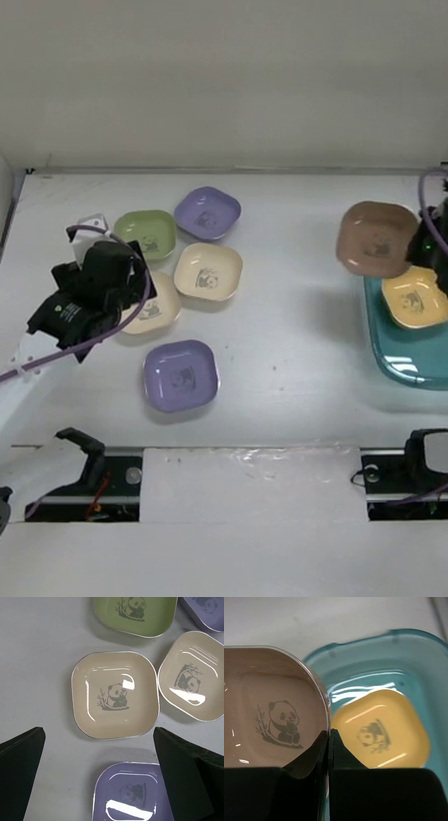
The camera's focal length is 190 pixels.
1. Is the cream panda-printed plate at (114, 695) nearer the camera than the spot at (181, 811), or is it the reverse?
spot at (181, 811)
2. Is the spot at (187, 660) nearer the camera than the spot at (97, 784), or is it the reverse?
spot at (97, 784)
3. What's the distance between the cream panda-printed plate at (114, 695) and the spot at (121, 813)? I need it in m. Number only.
0.210
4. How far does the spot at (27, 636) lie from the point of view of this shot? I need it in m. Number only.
0.322
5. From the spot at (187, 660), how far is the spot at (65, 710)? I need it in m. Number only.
0.249
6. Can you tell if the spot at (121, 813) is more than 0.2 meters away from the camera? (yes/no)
Yes.
